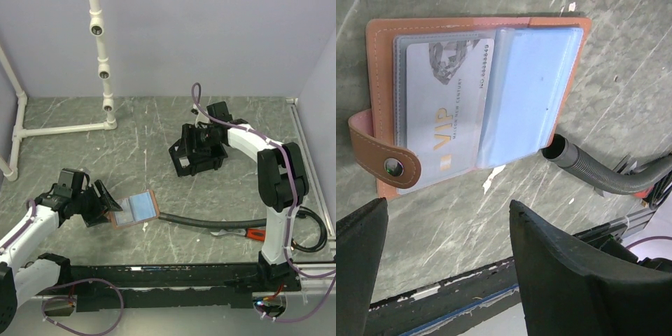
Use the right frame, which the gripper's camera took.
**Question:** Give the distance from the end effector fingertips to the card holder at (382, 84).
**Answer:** 2.6 in

